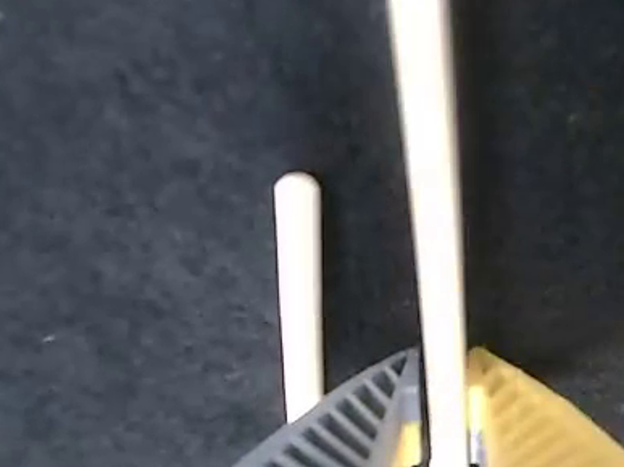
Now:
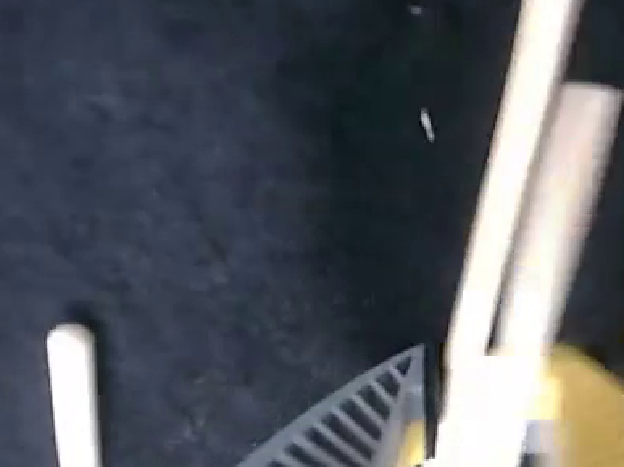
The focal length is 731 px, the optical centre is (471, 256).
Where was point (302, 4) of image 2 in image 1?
out of view
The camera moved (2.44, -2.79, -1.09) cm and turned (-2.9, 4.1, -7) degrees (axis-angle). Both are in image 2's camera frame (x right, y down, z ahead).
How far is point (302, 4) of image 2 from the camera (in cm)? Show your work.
Match in image 1: out of view, so can't triangulate
Estimated depth ≈ 9.0 cm
